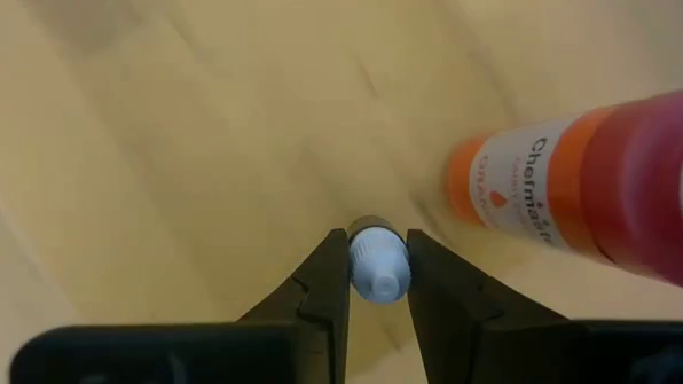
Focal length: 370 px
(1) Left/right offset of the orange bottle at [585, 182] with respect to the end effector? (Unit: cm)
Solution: right 3.6 centimetres
